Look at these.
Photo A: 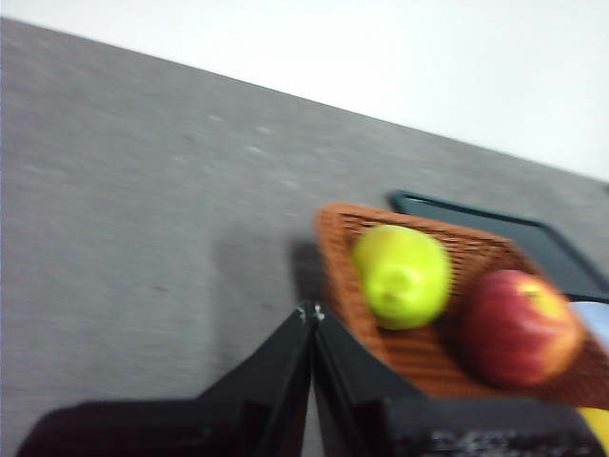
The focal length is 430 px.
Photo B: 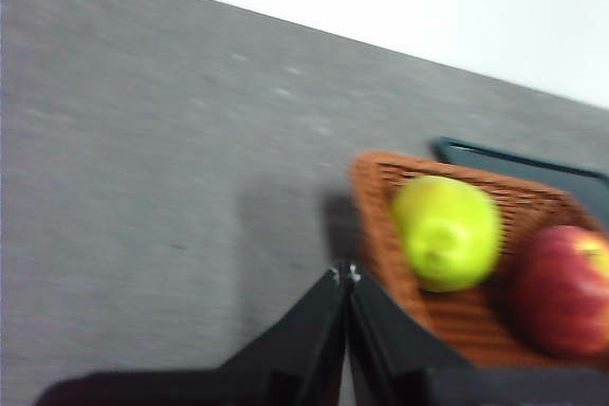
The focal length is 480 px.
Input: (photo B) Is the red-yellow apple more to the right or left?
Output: right
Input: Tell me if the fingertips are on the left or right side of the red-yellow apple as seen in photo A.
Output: left
